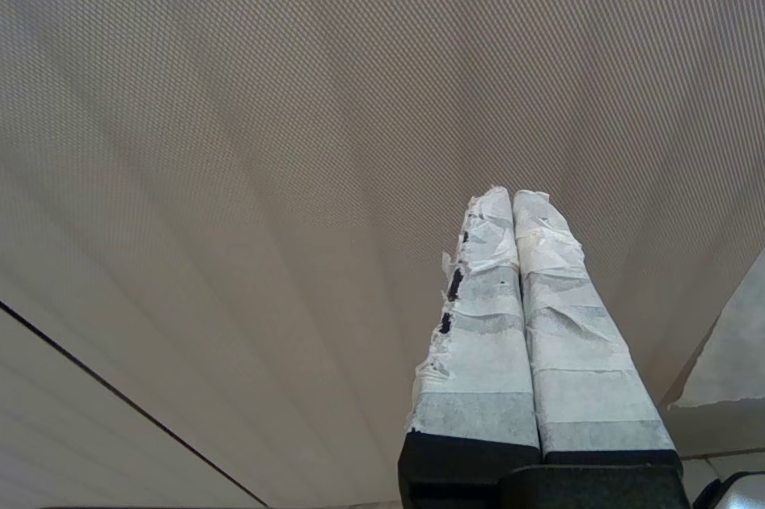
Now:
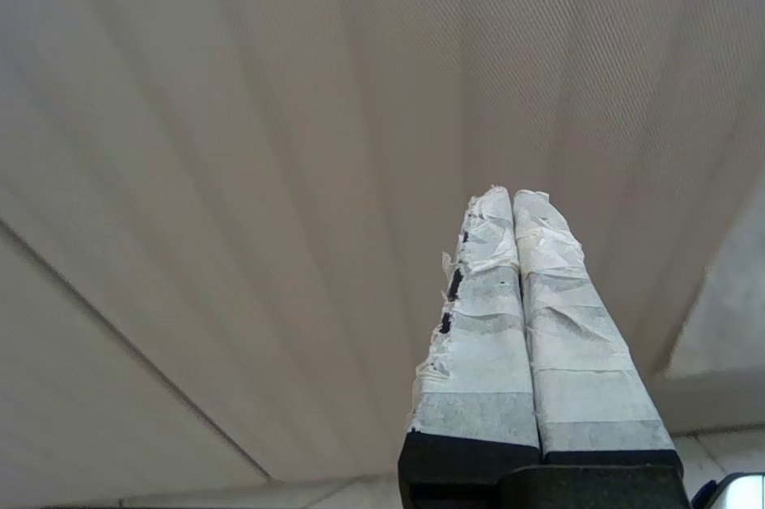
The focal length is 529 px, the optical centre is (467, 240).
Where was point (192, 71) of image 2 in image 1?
[169, 116]
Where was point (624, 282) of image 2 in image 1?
[637, 319]
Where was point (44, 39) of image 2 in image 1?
[4, 84]
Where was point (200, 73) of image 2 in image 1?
[178, 118]
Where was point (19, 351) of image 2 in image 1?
[0, 391]
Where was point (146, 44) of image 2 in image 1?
[117, 88]
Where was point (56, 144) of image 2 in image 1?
[24, 191]
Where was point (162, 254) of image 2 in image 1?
[145, 298]
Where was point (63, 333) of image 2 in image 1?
[45, 373]
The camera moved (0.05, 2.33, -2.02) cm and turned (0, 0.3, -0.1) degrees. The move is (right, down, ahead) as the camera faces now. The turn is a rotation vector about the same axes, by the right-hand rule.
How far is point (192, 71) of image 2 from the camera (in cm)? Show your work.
In image 1: (169, 116)
Lens distortion: small
With the camera's turn undone = (169, 116) rotated by (0, -0.3, 0.1) degrees = (166, 115)
Parallax in y = 115 - 71 = 44 px
Pixels from centre = 115 - 240 = -125 px
Depth = (focal length * move down - pixels from centre * move ahead) / parallax = (529 * 2.33 - (-125) * (-2.02)) / 44 = (1232.57 - 252.5) / 44 = 980.07 / 44 = 22.3 cm
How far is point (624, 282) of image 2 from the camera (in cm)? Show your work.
In image 1: (637, 319)
Lens distortion: small
With the camera's turn undone = (637, 319) rotated by (0, -0.3, 0.1) degrees = (634, 319)
Parallax in y = 319 - 282 = 37 px
Pixels from centre = 319 - 240 = 79 px
Depth = (focal length * move down - pixels from centre * move ahead) / parallax = (529 * 2.33 - 79 * (-2.02)) / 37 = (1232.57 - (-159.58)) / 37 = 1392.15 / 37 = 37.6 cm
